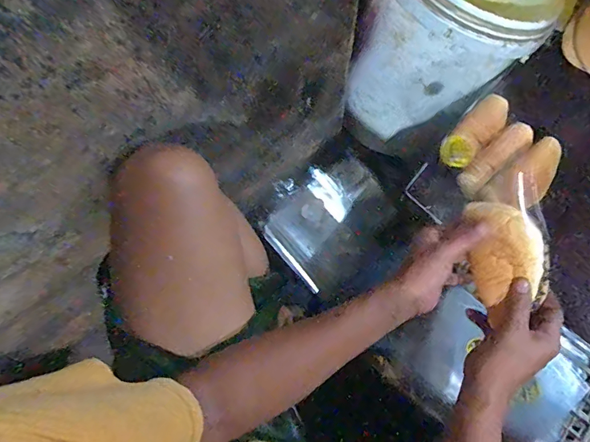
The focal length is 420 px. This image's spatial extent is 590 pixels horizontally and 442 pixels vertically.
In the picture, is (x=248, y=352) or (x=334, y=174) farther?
(x=334, y=174)

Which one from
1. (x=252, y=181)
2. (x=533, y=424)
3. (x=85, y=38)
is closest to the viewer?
(x=85, y=38)

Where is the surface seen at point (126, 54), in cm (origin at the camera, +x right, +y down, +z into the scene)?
(-14.7, -14.7, 38.0)

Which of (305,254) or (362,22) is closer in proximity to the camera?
(362,22)

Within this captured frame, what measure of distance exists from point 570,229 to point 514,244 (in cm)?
50.8

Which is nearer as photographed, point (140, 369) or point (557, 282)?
point (140, 369)

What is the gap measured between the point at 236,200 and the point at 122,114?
353 millimetres

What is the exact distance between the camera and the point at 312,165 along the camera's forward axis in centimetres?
81.9

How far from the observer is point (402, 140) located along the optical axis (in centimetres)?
81.4

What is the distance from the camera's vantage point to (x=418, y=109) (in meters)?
0.741

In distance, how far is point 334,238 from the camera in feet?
2.854

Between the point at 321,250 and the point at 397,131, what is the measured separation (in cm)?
28.7

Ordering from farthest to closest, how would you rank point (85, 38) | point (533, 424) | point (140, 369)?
point (533, 424) > point (140, 369) > point (85, 38)

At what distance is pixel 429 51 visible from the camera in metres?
0.653

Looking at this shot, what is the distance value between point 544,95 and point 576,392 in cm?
52.4

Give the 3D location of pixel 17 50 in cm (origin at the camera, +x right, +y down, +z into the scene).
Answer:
(-19.2, -11.8, 30.6)

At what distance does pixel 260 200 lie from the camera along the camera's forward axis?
814mm

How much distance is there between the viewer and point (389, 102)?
748 mm

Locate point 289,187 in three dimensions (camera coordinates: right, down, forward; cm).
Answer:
(-0.9, -6.6, 82.2)

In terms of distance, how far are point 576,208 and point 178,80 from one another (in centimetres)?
78.1

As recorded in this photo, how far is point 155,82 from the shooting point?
0.430 metres

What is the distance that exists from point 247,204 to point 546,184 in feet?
1.691

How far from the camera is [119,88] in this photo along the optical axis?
403 millimetres
